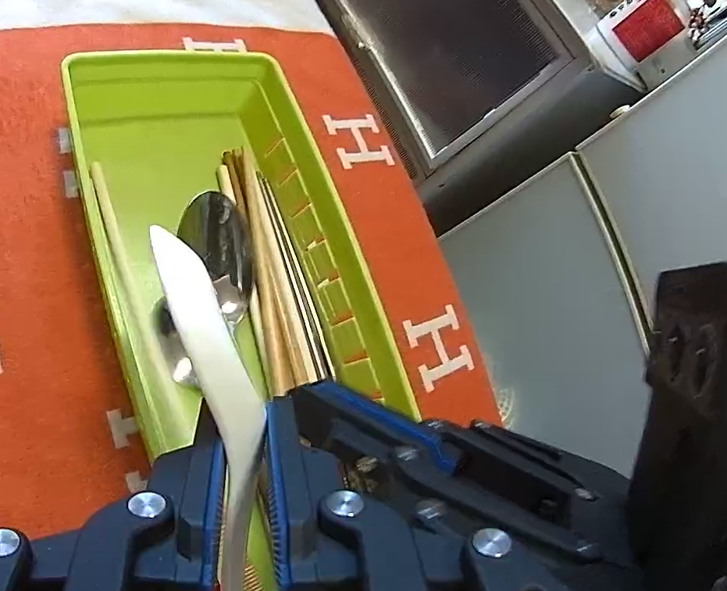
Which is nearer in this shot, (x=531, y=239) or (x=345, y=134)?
(x=345, y=134)

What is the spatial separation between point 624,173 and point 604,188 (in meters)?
0.038

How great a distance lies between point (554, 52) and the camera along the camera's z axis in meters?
0.556

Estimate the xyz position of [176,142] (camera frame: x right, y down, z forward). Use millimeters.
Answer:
(-100, -85, 240)

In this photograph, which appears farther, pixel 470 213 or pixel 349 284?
pixel 470 213

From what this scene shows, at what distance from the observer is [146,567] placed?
6.3cm

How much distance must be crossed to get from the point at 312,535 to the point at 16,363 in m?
0.162

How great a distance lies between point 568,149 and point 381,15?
15.48 inches

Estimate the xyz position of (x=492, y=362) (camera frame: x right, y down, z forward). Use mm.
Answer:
(218, 110, 779)

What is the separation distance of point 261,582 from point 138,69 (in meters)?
0.258

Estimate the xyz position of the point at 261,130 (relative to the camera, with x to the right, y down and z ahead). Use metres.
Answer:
(-0.056, -0.095, 0.259)

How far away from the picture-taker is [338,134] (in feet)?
1.045

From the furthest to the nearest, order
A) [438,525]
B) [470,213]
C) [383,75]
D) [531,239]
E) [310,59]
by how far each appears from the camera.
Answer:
[470,213] → [383,75] → [531,239] → [310,59] → [438,525]

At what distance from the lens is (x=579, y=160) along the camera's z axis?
59.9 centimetres

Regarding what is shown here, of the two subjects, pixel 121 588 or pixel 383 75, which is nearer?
pixel 121 588

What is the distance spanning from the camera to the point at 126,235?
0.208 m

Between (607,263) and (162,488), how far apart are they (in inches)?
25.09

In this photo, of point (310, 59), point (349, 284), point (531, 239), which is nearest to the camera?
point (349, 284)

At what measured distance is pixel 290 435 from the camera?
103mm

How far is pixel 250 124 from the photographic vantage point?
0.266 meters

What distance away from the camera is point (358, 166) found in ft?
1.042

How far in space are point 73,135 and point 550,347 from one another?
2.220 ft

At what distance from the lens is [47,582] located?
5.4 centimetres
